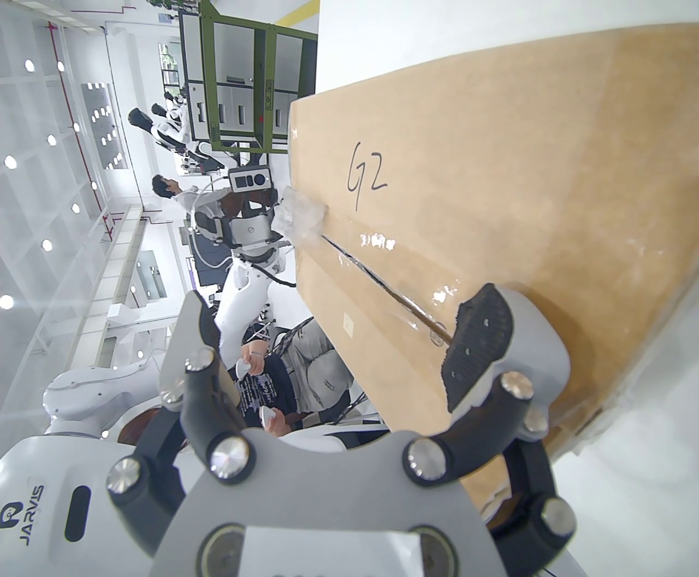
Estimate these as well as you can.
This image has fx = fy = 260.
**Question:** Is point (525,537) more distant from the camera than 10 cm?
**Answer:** No

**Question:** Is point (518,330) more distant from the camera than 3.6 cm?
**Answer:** Yes

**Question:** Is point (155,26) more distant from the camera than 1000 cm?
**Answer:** No

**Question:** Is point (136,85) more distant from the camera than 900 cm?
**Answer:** No

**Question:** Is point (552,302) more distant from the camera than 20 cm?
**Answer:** No

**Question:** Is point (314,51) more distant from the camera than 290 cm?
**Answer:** No

